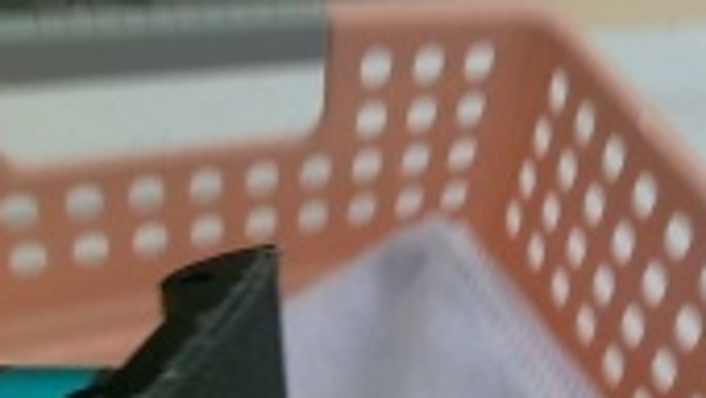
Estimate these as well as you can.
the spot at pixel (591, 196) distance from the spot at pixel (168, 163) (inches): 4.4
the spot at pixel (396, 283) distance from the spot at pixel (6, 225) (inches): 4.1
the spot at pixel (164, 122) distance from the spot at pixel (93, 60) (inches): 4.4
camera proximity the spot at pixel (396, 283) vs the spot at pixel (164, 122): spot at pixel (396, 283)
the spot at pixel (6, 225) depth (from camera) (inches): 9.3
